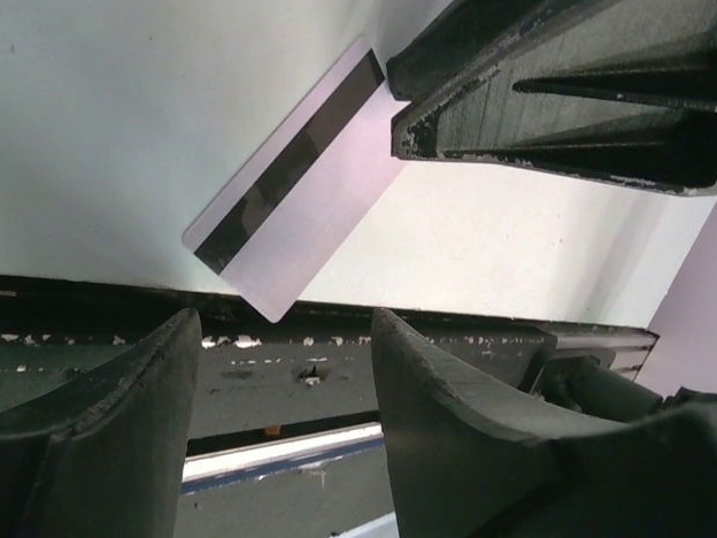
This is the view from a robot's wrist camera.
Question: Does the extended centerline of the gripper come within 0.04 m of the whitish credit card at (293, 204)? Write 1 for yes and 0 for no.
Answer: 1

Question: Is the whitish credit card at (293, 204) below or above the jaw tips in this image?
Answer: Above.

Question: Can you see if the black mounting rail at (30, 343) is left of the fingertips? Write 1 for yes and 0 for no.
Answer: 1

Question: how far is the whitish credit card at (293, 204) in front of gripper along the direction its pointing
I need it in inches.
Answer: 1.4 in.

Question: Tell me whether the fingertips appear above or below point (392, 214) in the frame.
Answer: Below.

